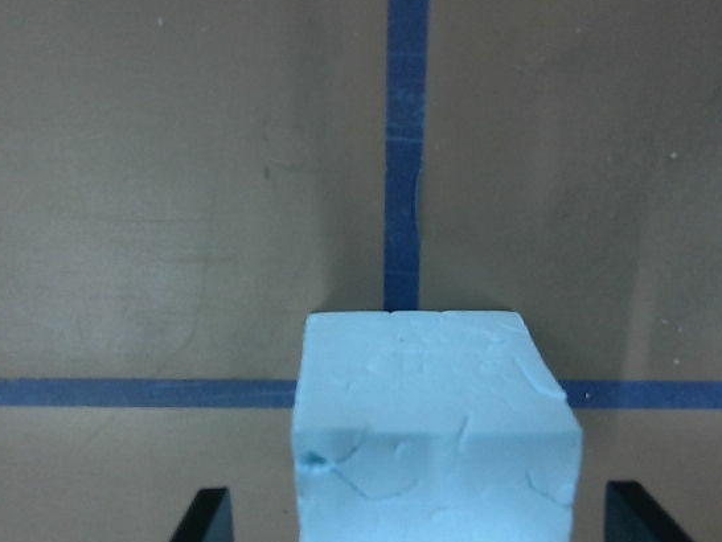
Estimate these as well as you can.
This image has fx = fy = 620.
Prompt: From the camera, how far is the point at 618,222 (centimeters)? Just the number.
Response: 17.0

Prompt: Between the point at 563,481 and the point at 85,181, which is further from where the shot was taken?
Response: point at 85,181

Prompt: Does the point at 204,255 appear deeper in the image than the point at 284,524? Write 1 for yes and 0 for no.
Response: 0

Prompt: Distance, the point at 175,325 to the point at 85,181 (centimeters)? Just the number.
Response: 4.7

